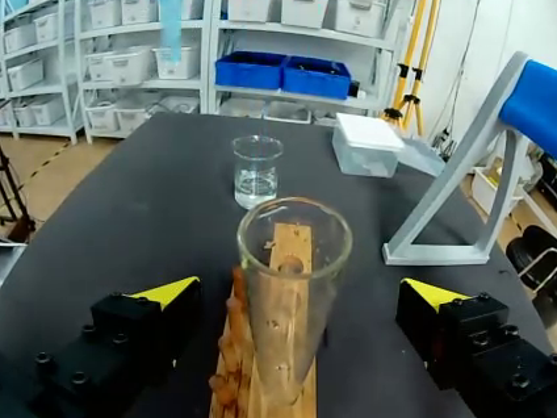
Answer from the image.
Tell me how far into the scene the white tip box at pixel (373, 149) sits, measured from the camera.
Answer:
Somewhere near 43.1 centimetres.
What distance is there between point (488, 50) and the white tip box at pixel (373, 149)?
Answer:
Straight line: 244.2 centimetres.
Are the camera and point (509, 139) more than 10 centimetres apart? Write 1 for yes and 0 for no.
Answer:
1
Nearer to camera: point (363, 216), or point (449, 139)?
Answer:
Should be point (363, 216).
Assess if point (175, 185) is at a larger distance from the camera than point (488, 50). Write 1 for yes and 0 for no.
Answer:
0
